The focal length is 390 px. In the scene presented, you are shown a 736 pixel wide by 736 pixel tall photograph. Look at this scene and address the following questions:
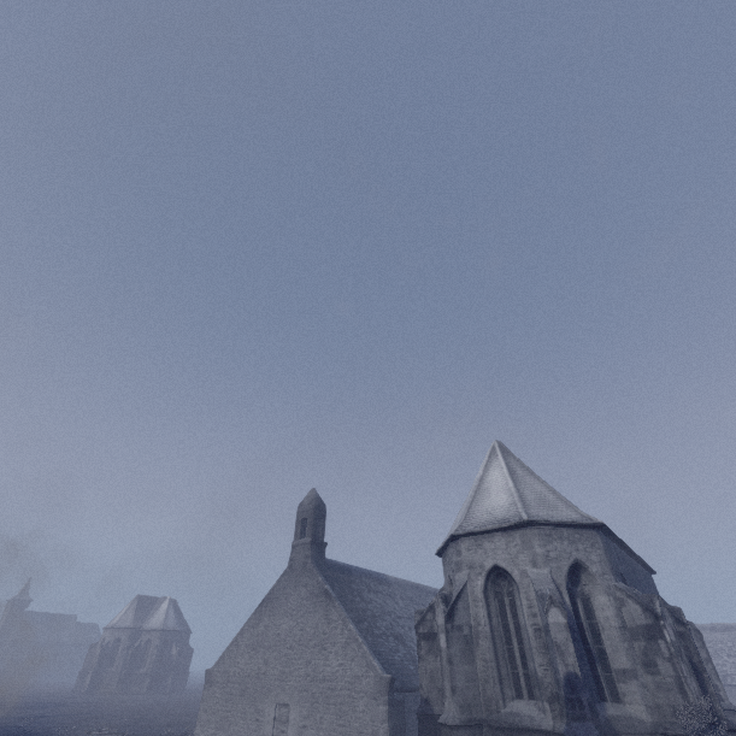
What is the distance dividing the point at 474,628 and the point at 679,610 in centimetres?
743

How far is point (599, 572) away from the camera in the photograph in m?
12.8

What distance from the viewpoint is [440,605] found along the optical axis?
1291cm

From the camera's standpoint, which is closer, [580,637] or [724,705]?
[580,637]

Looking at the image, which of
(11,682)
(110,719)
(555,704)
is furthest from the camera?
(11,682)

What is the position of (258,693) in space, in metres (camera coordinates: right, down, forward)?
(-5.91, 17.82, 20.52)

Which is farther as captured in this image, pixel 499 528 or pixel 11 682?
pixel 11 682

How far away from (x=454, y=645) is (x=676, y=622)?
7.88m

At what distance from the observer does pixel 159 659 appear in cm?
5673

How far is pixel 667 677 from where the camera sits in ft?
35.4

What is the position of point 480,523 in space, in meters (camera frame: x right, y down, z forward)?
(4.18, 6.06, 14.49)

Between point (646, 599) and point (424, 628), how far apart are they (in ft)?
25.5

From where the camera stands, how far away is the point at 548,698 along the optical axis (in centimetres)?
1092

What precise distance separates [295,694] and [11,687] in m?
78.5

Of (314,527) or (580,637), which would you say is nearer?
(580,637)

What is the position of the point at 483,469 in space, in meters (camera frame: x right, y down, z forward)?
(5.16, 4.81, 17.32)

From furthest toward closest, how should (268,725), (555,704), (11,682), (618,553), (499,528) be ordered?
1. (11,682)
2. (268,725)
3. (618,553)
4. (499,528)
5. (555,704)

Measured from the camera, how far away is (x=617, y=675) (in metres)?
11.4

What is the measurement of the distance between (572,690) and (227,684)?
20644 millimetres

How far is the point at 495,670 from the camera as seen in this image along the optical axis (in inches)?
471

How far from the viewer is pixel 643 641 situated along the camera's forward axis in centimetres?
1151

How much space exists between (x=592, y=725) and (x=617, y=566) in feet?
18.9

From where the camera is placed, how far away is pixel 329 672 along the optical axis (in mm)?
18479
